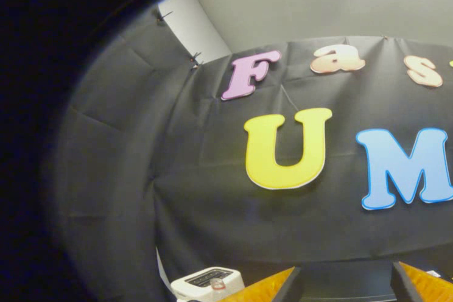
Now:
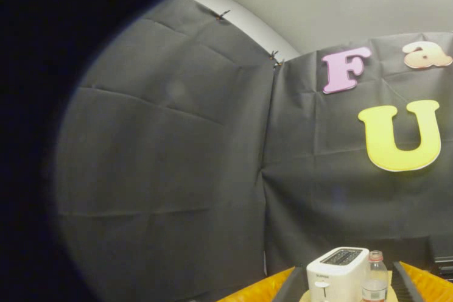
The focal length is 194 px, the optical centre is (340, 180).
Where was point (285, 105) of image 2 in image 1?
[185, 111]
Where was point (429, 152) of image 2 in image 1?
[311, 168]
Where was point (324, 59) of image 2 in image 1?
[234, 63]
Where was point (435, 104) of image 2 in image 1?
[328, 113]
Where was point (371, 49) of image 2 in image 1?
[282, 53]
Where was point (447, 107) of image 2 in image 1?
[345, 116]
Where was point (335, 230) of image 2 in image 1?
[216, 248]
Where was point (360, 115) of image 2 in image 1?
[246, 124]
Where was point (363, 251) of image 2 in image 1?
[233, 274]
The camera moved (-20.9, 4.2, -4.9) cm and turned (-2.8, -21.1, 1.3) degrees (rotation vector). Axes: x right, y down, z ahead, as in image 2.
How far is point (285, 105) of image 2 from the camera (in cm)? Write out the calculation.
Same point in image 1: (185, 111)
Lens distortion: too large to triangulate
Depth by eye ≈ 101.9 cm
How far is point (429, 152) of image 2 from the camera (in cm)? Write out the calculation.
Same point in image 1: (311, 168)
Lens distortion: too large to triangulate
Depth by eye ≈ 70.2 cm
